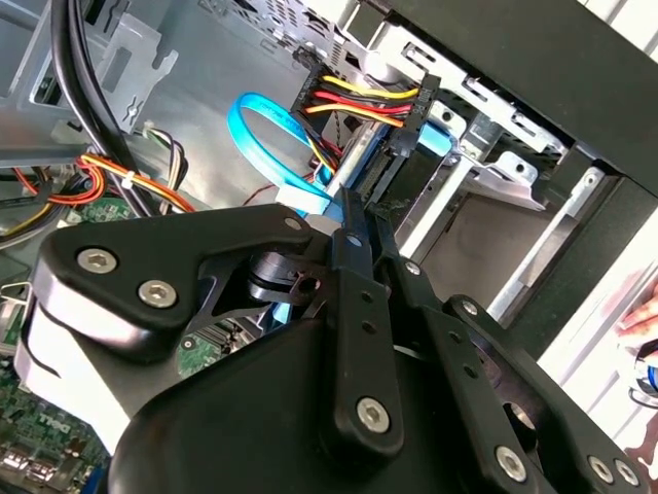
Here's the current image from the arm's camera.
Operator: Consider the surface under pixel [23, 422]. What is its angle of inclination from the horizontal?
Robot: ~2°
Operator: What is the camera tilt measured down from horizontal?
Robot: ~77°
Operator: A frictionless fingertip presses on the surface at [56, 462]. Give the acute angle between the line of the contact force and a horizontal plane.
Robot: ~66°
